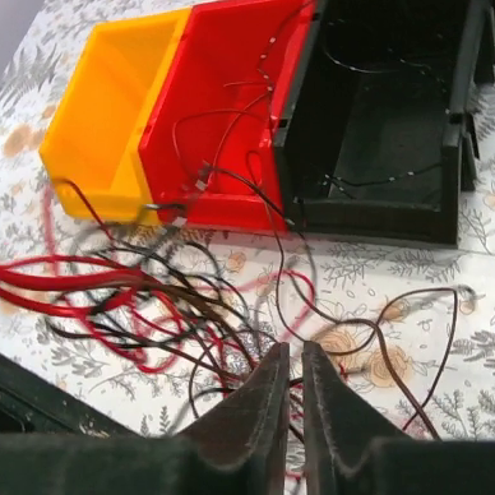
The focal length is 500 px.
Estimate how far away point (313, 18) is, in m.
0.353
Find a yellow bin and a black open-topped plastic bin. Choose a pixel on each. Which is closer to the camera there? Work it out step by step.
Yellow bin: at (88, 148), depth ≈ 47.2 cm
Black open-topped plastic bin: at (378, 116), depth ≈ 39.2 cm
Compare the depths: 39.2 < 47.2
Answer: black open-topped plastic bin
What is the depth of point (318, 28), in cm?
34.6
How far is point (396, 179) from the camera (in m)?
0.338
